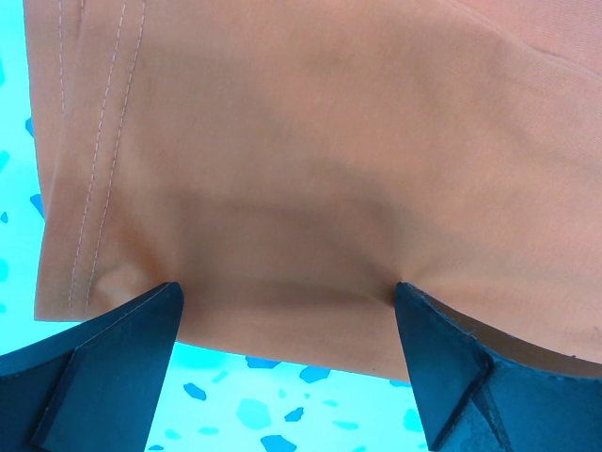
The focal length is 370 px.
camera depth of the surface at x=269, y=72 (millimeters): 122
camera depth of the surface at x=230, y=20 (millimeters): 115
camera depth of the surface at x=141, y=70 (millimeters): 120
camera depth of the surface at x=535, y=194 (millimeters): 140
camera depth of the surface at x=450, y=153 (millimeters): 133
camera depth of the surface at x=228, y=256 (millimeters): 146
